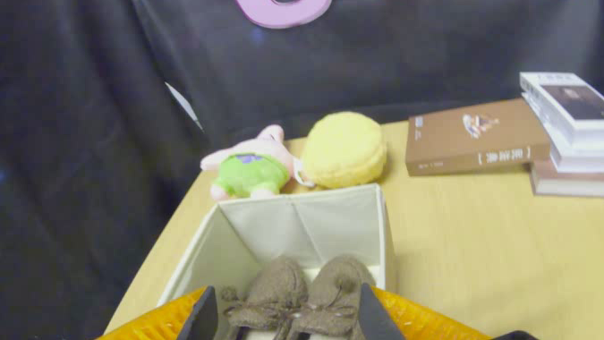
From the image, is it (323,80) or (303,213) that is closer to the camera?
(303,213)

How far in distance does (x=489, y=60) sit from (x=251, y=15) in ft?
2.234

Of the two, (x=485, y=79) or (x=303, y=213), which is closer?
(x=303, y=213)

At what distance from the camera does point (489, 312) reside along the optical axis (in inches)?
10.70

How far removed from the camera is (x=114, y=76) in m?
0.661

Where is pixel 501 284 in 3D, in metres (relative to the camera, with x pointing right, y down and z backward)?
(0.267, 0.170, -0.294)

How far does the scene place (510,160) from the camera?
1.359ft

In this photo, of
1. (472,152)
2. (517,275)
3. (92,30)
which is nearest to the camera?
(517,275)

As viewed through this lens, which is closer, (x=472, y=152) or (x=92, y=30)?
(x=472, y=152)

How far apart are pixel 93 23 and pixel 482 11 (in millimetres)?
1055

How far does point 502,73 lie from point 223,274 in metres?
0.873

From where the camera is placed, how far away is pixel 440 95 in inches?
29.92

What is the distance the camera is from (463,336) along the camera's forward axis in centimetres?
7.6

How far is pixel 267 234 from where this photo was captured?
354 millimetres

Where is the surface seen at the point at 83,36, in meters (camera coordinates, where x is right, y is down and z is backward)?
(-0.579, -0.424, -0.542)

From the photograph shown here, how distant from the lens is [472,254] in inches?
13.79

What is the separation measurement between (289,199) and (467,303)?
277 millimetres

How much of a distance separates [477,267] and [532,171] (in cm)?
23.3

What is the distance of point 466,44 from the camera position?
63.3 centimetres

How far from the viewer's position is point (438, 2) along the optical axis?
22.71 inches

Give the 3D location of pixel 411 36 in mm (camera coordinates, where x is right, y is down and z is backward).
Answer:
(292, -410, -669)

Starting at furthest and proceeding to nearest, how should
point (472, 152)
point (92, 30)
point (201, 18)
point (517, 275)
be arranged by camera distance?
1. point (201, 18)
2. point (92, 30)
3. point (472, 152)
4. point (517, 275)

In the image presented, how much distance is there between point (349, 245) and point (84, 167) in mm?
619
